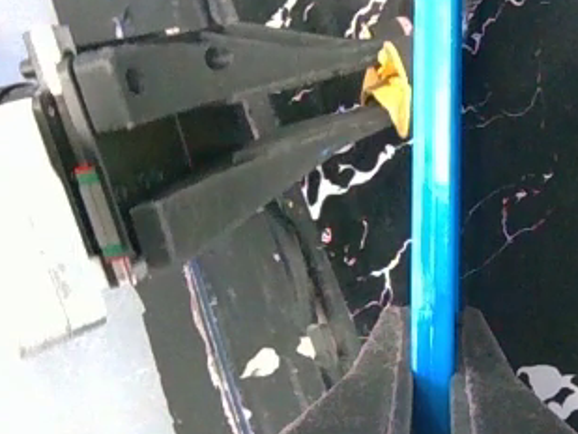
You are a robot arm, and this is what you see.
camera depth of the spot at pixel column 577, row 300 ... 10.8 inches
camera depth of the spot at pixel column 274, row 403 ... 15.8 inches
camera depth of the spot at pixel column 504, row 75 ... 11.8 inches
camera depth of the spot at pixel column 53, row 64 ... 9.8 inches
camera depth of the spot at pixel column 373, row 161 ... 13.8 inches
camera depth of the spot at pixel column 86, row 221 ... 10.1 inches
